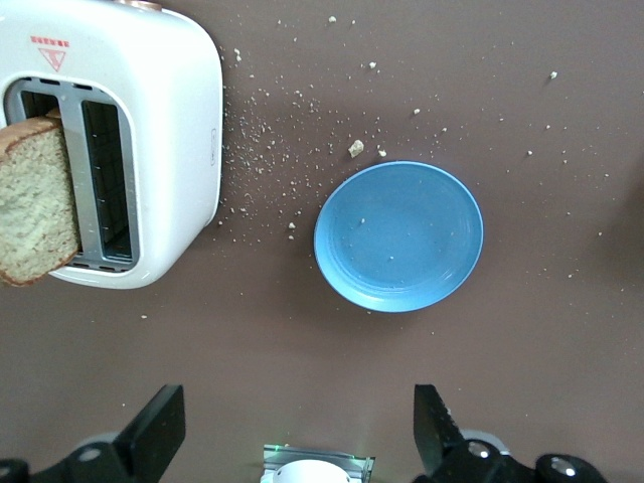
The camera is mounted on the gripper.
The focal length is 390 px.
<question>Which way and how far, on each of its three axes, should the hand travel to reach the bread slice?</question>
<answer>19.9 cm left, 6.6 cm up, 12.3 cm forward</answer>
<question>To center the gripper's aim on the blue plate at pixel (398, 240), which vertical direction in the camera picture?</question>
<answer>up</answer>
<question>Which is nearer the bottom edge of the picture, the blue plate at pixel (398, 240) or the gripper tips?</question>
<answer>the gripper tips</answer>
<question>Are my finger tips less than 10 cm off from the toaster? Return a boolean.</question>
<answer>false</answer>
